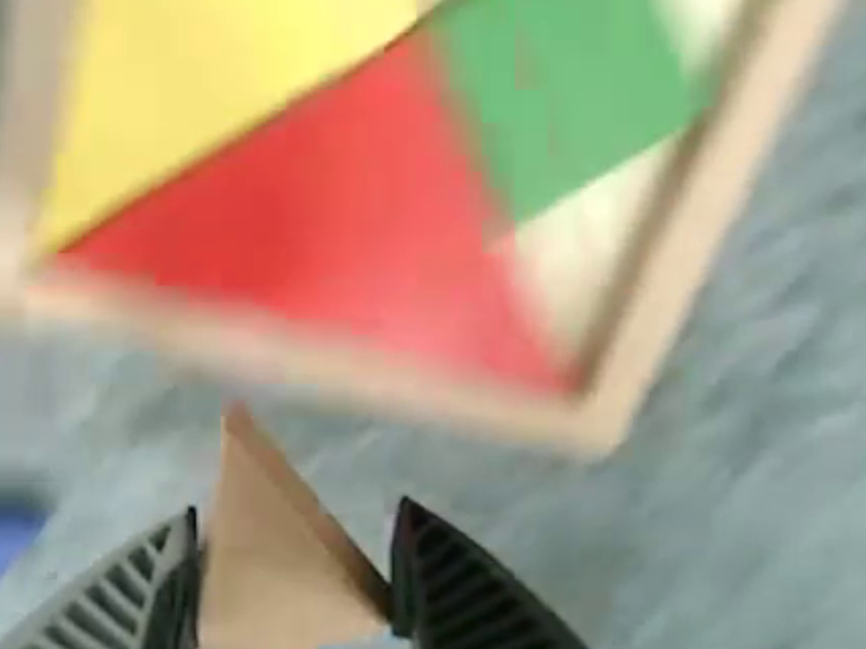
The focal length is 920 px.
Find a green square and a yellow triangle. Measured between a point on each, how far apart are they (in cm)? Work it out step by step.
Green square: at (566, 74), depth: about 15.3 cm
Yellow triangle: at (207, 27), depth: about 14.6 cm
Gap across the image: about 5.9 cm
Depth gap = 15.3 - 14.6 = 0.7 cm
Straight-line distance = sqrt(gap across the image^2 + depth gap^2) = sqrt(5.9^2 + 0.7^2) = 5.9 cm
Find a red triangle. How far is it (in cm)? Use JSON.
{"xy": [348, 221], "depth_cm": 16.1}
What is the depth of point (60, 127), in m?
0.153
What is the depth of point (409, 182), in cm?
16.0
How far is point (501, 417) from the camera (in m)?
0.182
